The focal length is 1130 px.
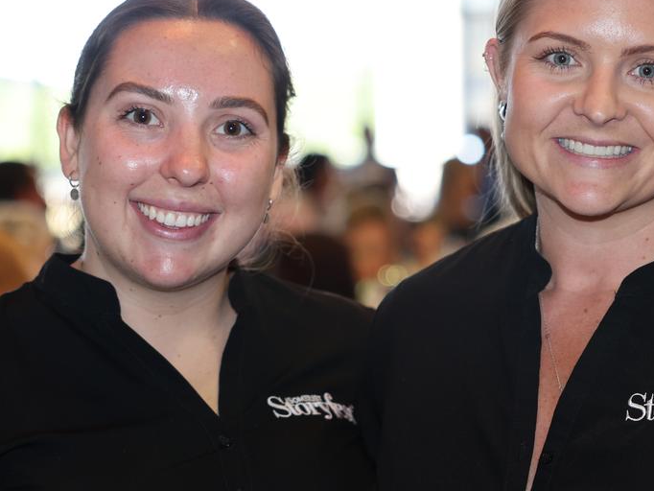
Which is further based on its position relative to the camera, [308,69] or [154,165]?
[308,69]

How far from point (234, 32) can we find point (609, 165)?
696mm

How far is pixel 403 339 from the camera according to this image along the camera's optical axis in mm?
2090

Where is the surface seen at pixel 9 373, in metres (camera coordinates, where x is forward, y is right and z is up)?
(1.88, -0.51, -0.21)

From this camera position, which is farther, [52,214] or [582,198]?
[52,214]

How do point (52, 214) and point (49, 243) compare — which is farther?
point (52, 214)

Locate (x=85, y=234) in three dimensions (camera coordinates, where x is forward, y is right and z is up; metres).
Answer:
(2.14, -0.45, 0.02)

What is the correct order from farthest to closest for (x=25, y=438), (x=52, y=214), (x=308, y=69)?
(x=308, y=69) → (x=52, y=214) → (x=25, y=438)

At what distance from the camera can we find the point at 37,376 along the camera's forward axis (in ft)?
6.20

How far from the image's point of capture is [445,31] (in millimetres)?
10680

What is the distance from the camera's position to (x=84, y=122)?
1.99 meters

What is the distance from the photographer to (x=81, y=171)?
200cm

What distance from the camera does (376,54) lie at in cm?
1053

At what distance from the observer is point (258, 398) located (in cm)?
203

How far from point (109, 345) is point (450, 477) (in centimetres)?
61

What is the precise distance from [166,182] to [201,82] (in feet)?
0.59

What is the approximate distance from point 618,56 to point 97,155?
882 millimetres

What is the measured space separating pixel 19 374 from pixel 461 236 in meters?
4.17

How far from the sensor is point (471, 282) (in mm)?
2082

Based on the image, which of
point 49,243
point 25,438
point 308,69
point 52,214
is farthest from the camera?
point 308,69

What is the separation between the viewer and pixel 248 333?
2.12m

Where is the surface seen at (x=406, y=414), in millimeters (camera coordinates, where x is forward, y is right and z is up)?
(1987, 138, -295)

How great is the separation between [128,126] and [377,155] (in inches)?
338
